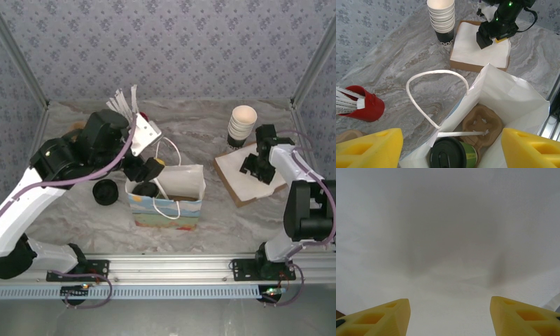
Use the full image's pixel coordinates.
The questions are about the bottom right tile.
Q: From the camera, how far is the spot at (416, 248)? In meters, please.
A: It's about 0.107 m away.
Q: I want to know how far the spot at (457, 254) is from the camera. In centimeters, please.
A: Its depth is about 10.5 cm.
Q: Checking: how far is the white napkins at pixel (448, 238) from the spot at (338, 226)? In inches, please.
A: I get 3.5 in.
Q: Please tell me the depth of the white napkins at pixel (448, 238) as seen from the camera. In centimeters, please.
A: Roughly 10.2 cm from the viewpoint.
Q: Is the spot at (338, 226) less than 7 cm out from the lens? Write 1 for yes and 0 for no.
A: 0
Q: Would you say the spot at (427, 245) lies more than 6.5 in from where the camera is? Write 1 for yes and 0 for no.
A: 0
